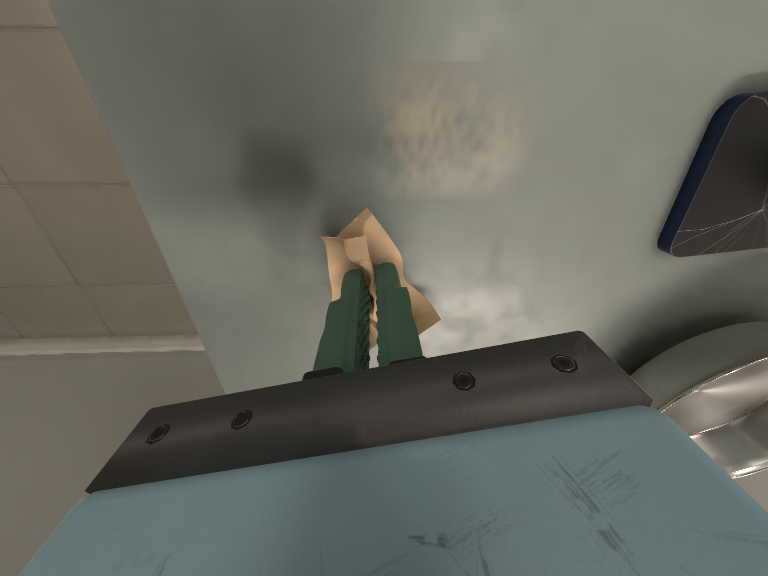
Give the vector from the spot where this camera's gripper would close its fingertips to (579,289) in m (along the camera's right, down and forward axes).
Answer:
(0.124, 0.005, 0.011)

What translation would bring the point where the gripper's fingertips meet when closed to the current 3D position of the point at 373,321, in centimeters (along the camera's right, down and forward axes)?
(0.0, 2.3, 0.5)

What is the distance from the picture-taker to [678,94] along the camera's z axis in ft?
0.375

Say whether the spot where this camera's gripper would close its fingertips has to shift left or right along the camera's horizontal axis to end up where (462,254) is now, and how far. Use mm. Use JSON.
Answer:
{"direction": "right", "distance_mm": 49}

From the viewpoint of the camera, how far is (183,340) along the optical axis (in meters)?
1.256

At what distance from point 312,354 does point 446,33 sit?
17.6 cm

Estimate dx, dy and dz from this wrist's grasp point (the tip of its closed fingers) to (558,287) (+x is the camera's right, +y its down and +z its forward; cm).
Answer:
(11.0, 0.3, 0.9)

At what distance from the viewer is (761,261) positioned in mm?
158

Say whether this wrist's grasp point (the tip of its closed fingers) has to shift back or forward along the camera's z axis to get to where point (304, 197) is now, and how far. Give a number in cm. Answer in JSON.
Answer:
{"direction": "back", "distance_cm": 2.3}

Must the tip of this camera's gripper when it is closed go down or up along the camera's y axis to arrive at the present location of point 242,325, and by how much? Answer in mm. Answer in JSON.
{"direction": "down", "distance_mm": 27}

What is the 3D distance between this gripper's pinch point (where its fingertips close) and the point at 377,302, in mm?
39

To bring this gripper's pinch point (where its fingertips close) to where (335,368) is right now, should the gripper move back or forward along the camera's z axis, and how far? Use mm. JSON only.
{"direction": "back", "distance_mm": 71}

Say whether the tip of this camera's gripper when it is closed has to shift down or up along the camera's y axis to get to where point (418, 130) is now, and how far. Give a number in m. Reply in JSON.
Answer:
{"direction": "up", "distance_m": 0.064}

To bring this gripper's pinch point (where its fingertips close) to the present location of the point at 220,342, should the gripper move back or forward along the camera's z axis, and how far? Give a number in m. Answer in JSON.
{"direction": "forward", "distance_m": 0.020}

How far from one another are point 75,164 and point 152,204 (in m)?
1.268

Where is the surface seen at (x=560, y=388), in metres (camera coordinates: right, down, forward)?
(0.034, 0.019, 0.052)

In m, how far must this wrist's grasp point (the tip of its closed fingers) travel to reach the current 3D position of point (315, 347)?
0.063

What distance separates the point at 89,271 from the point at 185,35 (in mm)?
1517

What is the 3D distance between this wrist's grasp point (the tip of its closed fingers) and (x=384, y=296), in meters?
0.038

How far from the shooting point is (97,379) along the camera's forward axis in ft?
3.542
